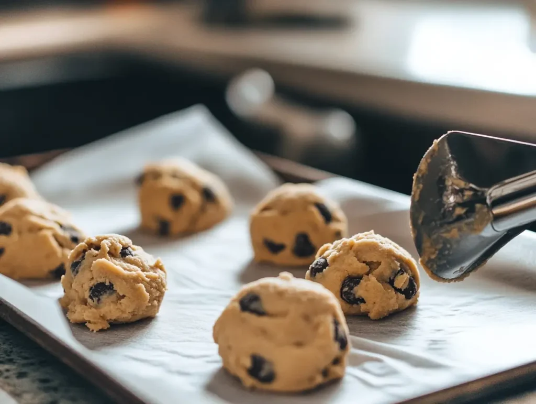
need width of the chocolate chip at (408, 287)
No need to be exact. 11 mm
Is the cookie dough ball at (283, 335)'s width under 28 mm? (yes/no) no
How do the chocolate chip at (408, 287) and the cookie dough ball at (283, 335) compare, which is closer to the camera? the cookie dough ball
